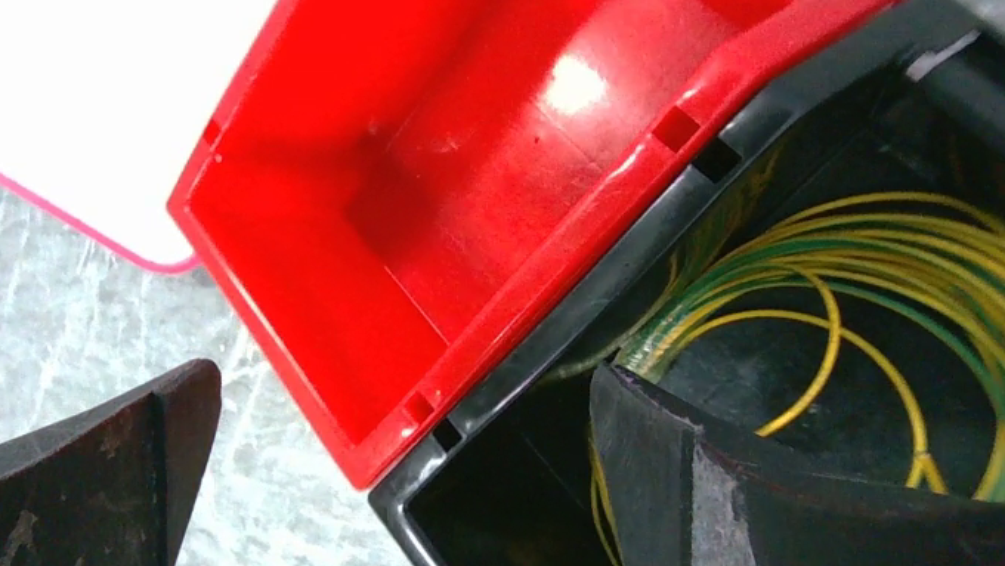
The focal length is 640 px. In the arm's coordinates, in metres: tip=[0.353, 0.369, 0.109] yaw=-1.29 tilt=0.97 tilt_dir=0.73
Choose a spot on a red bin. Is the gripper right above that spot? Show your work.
Red bin: at (485, 169)
Going straight down, the gripper lands at: (437, 371)
Error right in the picture: about -0.026 m (as if seen from straight overhead; perspective puts the point's pixel right of the landing spot)
Error up in the picture: about 0.064 m
Picture right, in the arm's axes = (cos(yaw), sin(yaw)) = (cos(-1.29), sin(-1.29)) = (0.277, -0.961)
Picture up, in the arm's axes = (-sin(yaw), cos(yaw)) = (0.961, 0.277)
Move = error right * picture right + error up * picture up = -0.026 * (0.277, -0.961) + 0.064 * (0.961, 0.277) = (0.054, 0.043) m
Goal = tip + move = (0.353, 0.369) + (0.054, 0.043) = (0.407, 0.412) m
Distance to move = sqrt(0.054^2 + 0.043^2) = 0.069 m
Lined up (within 0.02 m)? 0.069 >= 0.02, so no
